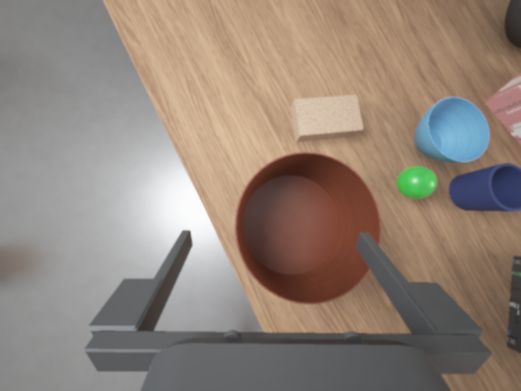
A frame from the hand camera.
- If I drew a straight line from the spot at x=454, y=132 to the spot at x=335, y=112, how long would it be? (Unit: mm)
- 171 mm.
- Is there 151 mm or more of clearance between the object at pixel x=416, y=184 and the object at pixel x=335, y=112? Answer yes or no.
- No.
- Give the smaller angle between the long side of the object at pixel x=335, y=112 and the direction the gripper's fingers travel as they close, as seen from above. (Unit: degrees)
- 9°.
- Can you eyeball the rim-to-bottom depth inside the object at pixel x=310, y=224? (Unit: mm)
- 64 mm.
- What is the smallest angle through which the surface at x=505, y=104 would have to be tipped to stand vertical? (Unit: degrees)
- 0°.
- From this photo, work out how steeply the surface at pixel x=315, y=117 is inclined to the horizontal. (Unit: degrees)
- 0°.
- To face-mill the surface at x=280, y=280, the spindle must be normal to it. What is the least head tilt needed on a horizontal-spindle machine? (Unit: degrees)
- 9°.
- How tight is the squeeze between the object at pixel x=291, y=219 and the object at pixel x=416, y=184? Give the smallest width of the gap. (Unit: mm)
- 78 mm.
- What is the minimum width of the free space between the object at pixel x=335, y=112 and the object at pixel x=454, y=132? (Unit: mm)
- 68 mm.
